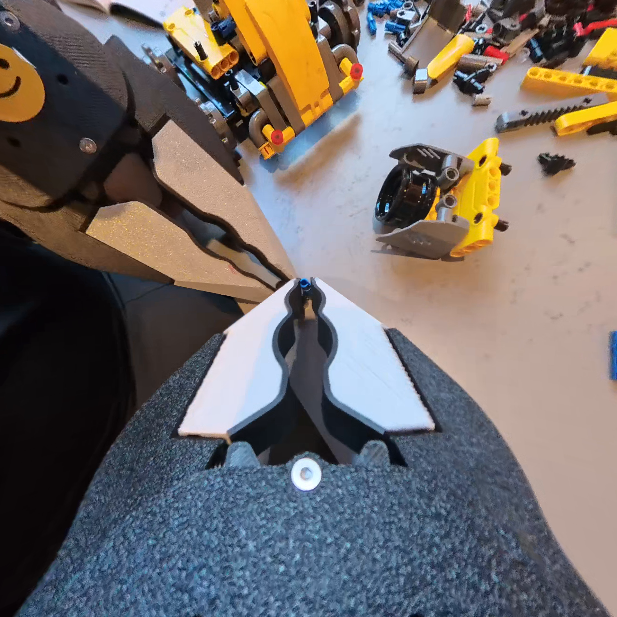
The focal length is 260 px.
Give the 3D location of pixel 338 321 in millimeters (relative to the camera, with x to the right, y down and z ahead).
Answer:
(12, 5, 102)

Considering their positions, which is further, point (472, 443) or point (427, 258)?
point (427, 258)

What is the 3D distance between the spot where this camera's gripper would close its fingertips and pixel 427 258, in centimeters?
7.4

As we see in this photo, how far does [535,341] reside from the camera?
134 millimetres

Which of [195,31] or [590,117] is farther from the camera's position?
[195,31]

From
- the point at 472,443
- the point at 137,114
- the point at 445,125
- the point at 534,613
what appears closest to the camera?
the point at 534,613

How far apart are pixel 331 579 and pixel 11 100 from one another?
17.5 cm

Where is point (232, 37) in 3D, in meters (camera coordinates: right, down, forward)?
(-0.051, -0.181, 0.173)

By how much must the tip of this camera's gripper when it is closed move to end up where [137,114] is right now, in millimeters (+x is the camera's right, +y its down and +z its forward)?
(-74, -71, -39)

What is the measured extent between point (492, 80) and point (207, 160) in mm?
196

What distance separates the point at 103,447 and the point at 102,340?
104mm

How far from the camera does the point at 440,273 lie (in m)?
0.152

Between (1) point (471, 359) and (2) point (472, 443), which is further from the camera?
(1) point (471, 359)

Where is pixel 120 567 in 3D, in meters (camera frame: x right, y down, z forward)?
(-0.029, 0.040, 0.040)

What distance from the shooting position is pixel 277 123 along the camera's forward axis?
16.8 centimetres

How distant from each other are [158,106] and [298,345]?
13.5 cm

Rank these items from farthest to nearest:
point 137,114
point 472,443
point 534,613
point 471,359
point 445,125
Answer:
point 445,125 → point 471,359 → point 137,114 → point 472,443 → point 534,613

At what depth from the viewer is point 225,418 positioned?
2.60 inches

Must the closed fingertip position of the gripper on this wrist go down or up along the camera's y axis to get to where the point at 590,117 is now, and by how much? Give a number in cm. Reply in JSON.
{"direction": "up", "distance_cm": 9.4}

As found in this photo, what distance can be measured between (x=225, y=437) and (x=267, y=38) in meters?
0.188

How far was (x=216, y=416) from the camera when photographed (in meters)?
0.067

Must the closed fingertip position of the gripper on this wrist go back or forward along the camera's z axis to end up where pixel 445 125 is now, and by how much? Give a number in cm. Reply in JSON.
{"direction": "forward", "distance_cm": 2.0}

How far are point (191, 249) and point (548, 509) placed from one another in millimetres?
207

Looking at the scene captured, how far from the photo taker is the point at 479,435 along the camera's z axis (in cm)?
6.3

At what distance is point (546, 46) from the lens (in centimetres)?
16.6

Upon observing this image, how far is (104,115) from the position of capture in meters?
0.107

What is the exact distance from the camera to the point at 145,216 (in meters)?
0.120
